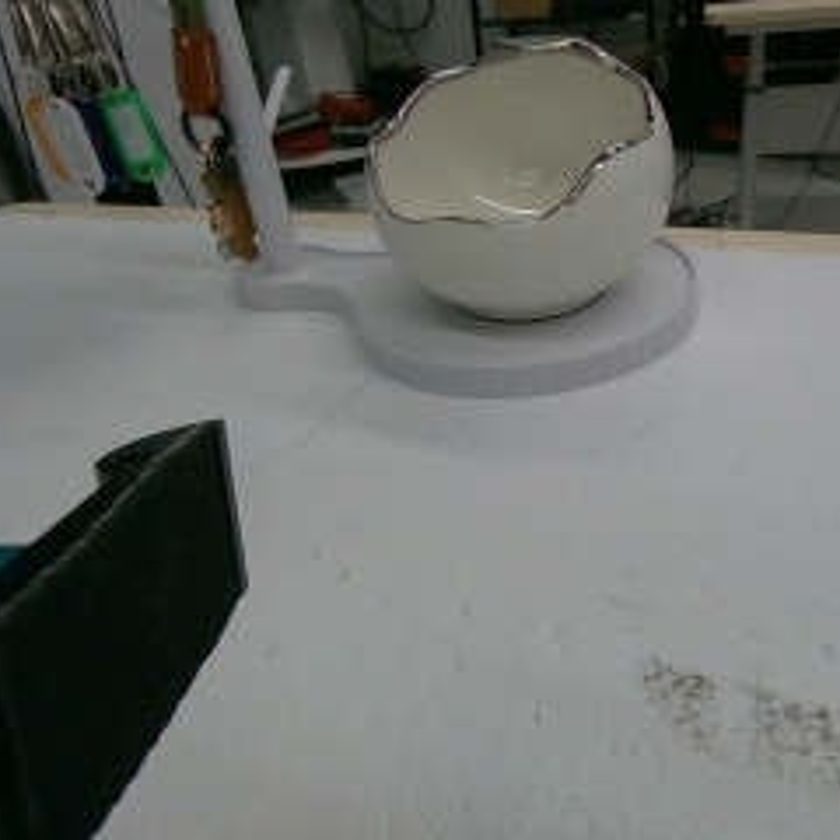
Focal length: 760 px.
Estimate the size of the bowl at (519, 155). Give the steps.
Physical size ≈ 12.6 cm
Opposite edges: (388, 250), (664, 113)
Size in pixels = sqrt((664 - 388)^2 + (250 - 113)^2) = 308 px
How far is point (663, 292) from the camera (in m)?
0.36
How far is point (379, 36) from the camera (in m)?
2.94
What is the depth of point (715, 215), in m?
2.13
